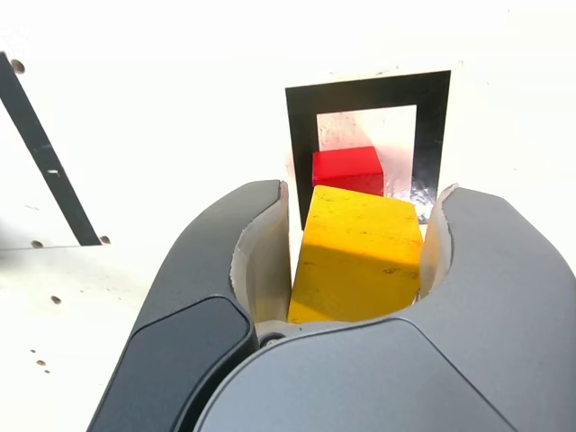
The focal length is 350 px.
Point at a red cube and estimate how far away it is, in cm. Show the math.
Pixel: (348, 168)
Opposite edges: (312, 171), (382, 171)
Apparent size = 382 - 312 = 70 px
Physical size ~ 4.0 cm
Depth = focal length * physical size / apparent size = 350 * 4.0 / 70 = 20.0 cm
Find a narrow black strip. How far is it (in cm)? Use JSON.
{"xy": [19, 101], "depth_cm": 23.2}
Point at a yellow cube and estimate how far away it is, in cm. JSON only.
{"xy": [356, 274], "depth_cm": 10.9}
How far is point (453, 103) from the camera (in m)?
0.211
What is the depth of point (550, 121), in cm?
21.2
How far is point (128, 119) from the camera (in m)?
0.233
